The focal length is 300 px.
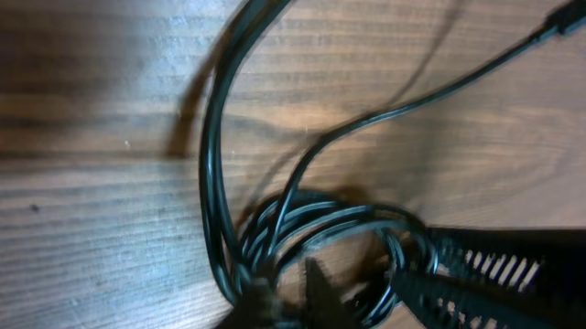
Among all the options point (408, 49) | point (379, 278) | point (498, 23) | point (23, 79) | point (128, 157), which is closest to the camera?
point (23, 79)

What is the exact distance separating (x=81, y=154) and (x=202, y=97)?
4.2 cm

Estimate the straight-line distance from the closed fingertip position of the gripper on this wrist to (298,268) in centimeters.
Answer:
7.2

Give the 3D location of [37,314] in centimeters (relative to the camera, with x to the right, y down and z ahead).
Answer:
(-8.9, 5.2, 10.3)

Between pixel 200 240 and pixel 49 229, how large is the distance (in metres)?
0.051

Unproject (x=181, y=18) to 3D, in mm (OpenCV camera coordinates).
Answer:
(-35, -46, 93)

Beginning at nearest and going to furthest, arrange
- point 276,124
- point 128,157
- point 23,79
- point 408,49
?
point 23,79 → point 128,157 → point 276,124 → point 408,49

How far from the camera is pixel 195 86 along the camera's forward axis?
4.03 inches

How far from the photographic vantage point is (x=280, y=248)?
14.7 centimetres

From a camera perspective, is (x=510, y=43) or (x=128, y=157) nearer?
(x=128, y=157)

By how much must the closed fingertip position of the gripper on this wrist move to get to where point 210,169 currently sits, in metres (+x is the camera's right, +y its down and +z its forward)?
(-0.030, -0.032, 0.016)

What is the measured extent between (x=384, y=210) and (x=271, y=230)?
64 millimetres

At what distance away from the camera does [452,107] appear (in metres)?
0.185

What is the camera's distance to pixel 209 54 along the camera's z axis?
101 mm

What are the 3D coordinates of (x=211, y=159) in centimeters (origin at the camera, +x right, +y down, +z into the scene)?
(-3.0, -0.2, 11.1)

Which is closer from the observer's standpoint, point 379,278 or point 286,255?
point 286,255

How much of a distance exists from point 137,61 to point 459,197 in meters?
0.236

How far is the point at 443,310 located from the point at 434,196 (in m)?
0.098

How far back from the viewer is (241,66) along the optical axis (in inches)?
4.24

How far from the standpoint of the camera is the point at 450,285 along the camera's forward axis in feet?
0.408

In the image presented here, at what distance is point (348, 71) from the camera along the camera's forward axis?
5.25 inches

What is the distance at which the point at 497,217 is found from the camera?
0.956 ft

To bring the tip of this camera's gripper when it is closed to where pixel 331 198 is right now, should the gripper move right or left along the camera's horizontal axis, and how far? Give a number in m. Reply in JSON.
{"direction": "right", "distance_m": 0.021}

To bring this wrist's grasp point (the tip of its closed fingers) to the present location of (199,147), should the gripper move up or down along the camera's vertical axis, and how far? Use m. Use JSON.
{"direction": "up", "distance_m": 0.040}

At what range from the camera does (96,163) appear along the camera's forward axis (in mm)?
95

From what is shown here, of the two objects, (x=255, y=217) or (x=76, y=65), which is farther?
(x=255, y=217)
